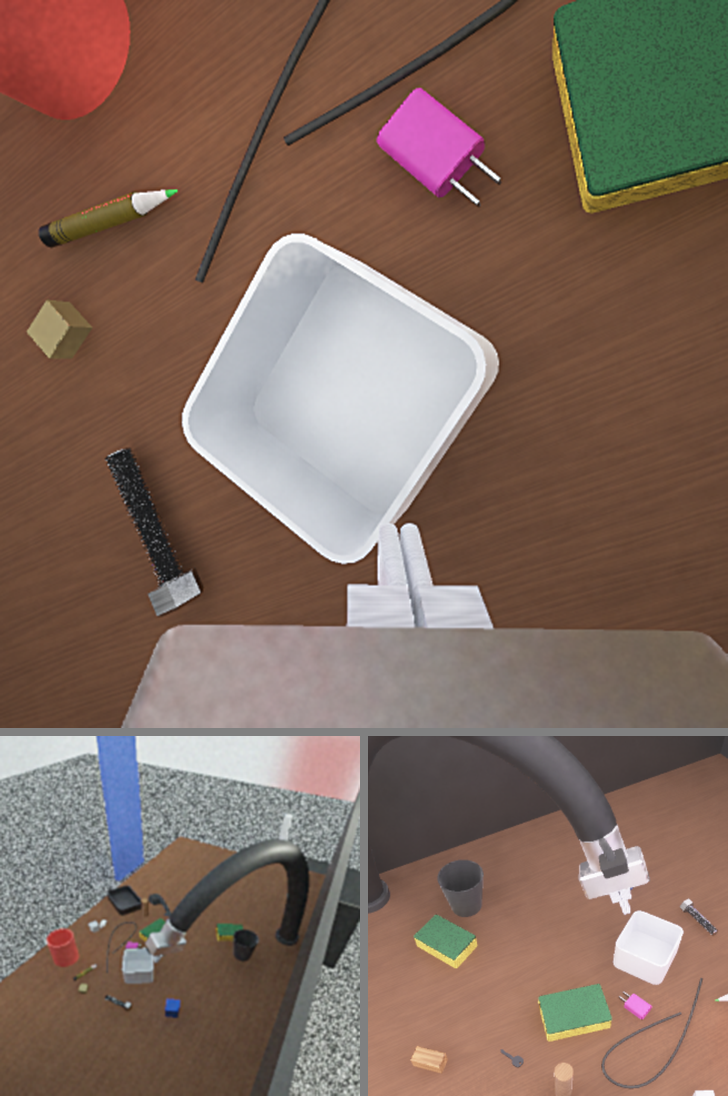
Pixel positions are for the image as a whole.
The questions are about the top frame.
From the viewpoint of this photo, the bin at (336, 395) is 10.8 in away.
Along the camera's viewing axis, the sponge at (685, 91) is 7.9 in out.
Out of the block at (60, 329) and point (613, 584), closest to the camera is point (613, 584).
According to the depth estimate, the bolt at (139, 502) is 11.7 in from the camera.
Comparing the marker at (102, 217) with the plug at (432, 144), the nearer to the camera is the plug.
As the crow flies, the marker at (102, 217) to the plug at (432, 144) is 7.6 in.
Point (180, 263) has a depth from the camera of 12.1 in.
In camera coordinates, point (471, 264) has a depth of 10.1 in.
